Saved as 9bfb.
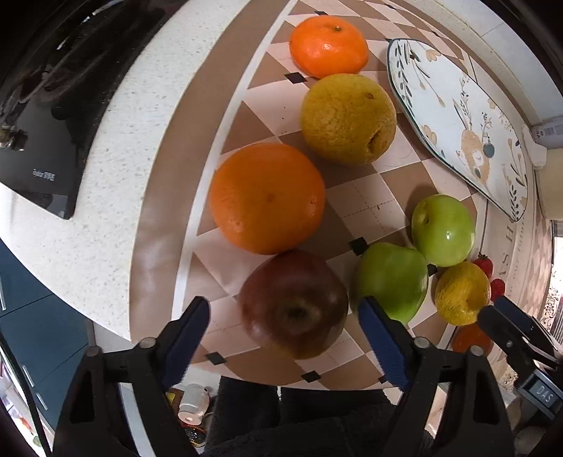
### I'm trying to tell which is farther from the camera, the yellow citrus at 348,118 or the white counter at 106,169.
Looks like the white counter.

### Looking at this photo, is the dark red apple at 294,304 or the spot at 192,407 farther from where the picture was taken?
The farther one is the spot at 192,407.

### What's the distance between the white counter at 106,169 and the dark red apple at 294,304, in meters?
About 0.181 m apart.

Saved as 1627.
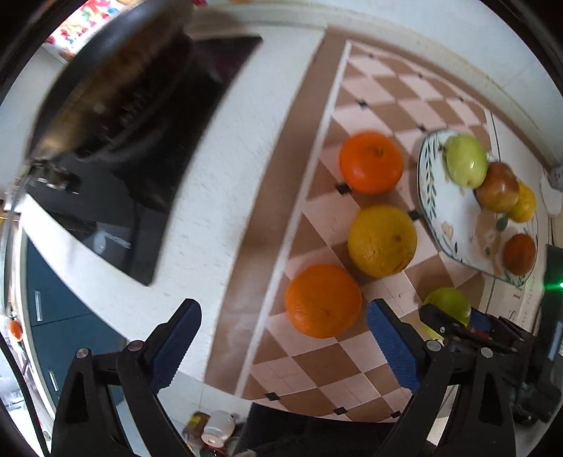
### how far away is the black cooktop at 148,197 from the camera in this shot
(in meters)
That's 0.217 m.

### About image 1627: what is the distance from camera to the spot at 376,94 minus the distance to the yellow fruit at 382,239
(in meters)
Around 0.067 m deeper.

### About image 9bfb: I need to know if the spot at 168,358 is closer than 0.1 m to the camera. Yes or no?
yes

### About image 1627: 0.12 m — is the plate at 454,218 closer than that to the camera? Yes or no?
no

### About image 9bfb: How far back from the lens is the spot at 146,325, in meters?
Looks like 0.142 m.

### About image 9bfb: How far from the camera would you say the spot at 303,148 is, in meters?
Roughly 0.143 m.

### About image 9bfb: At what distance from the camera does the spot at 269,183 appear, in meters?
The spot at 269,183 sits about 0.098 m away.

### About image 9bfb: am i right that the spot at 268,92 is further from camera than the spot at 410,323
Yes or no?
no

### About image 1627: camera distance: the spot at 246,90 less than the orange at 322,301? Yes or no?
no

